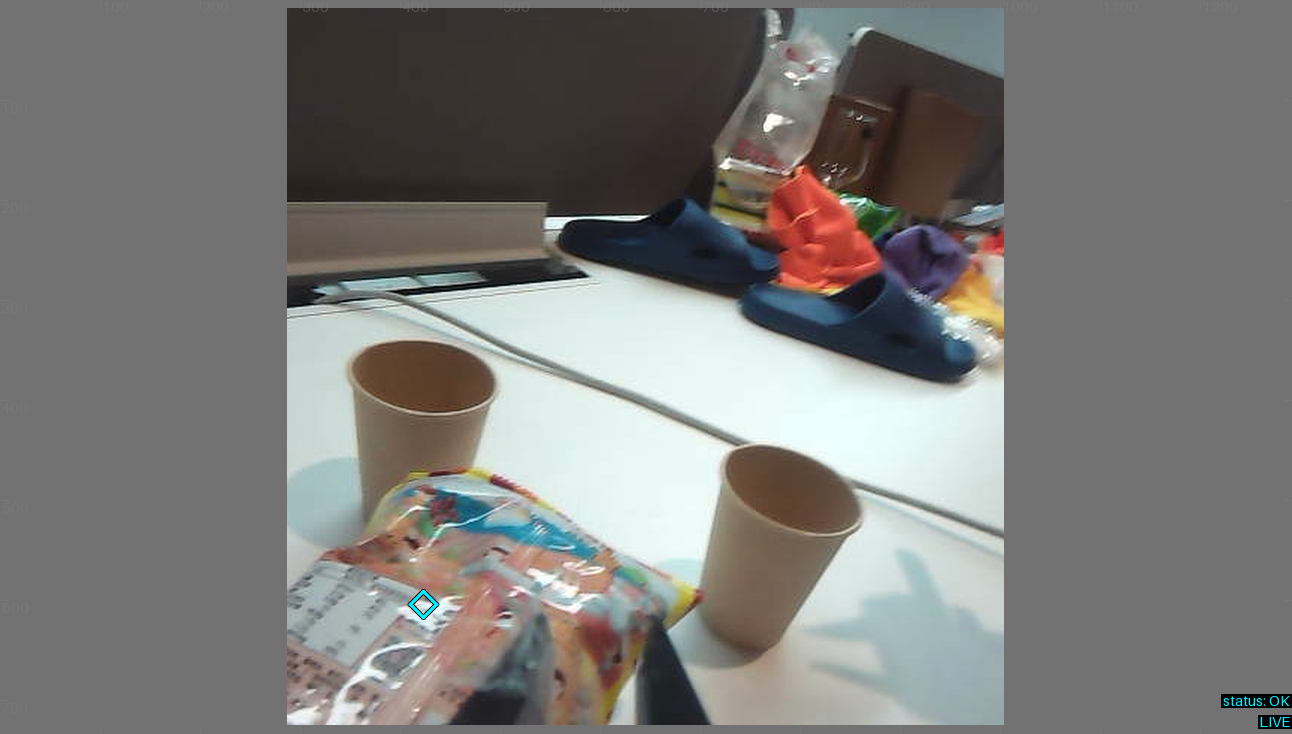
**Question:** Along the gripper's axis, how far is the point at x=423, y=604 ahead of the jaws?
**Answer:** Roughly 0.086 m.

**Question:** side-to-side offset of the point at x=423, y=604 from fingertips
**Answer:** Left 0.066 m.

